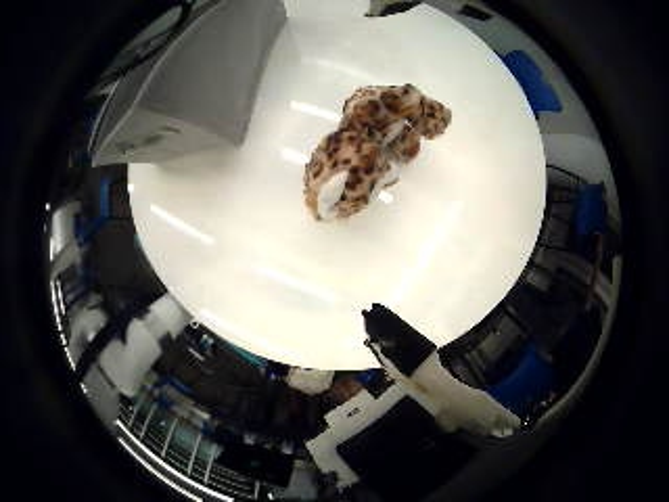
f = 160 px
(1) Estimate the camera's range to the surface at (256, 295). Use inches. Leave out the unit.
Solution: 9.6
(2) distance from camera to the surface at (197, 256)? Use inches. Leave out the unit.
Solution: 9.0
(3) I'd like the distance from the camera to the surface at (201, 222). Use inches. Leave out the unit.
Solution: 8.3
